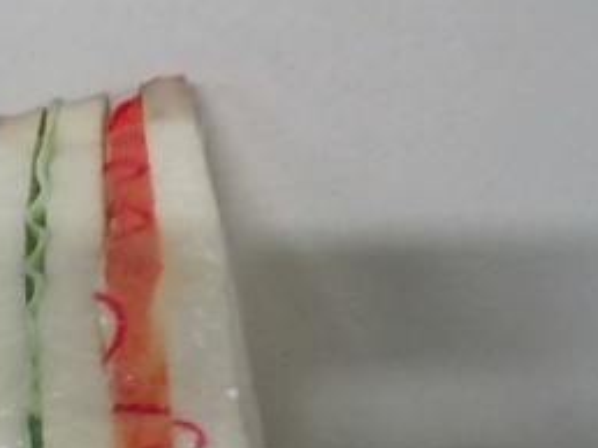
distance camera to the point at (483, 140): 218 mm
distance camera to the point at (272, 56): 210 mm
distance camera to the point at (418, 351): 223 mm
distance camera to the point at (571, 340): 227 mm
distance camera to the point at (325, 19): 211 mm
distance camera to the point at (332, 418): 223 mm
